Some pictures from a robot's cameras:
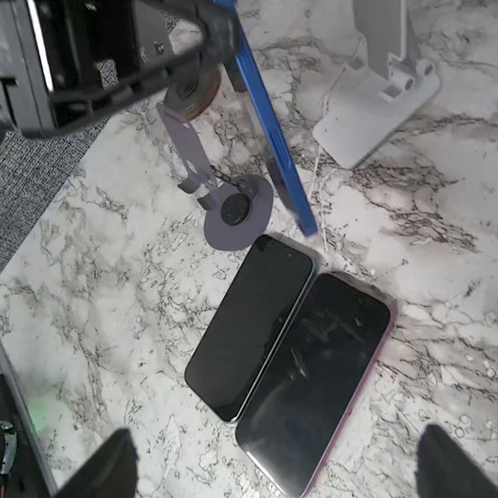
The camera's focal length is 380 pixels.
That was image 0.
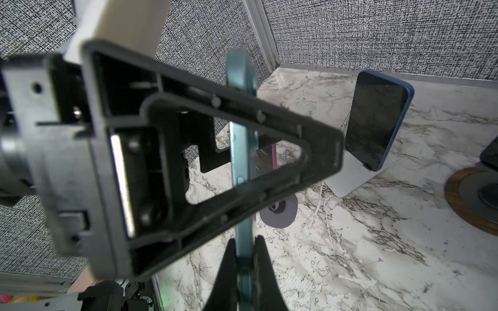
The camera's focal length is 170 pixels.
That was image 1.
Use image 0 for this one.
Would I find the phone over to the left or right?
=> Right.
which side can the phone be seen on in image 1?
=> Right.
